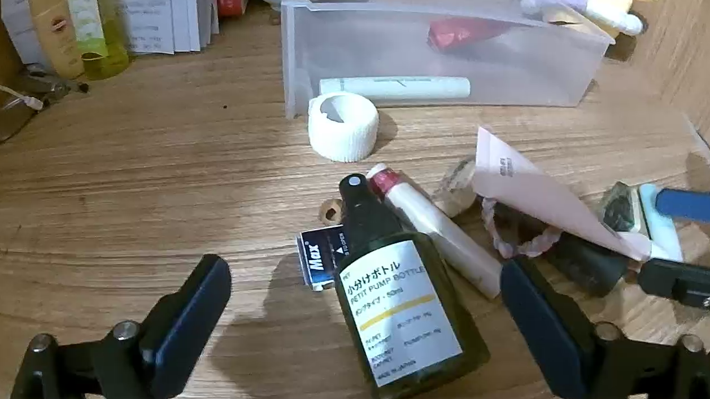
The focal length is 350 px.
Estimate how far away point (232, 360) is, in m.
0.112
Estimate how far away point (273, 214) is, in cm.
16.6
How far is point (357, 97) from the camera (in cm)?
20.1
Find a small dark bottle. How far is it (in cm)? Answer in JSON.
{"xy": [417, 338], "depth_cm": 9.0}
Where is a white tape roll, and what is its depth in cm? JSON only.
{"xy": [332, 125], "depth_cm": 18.0}
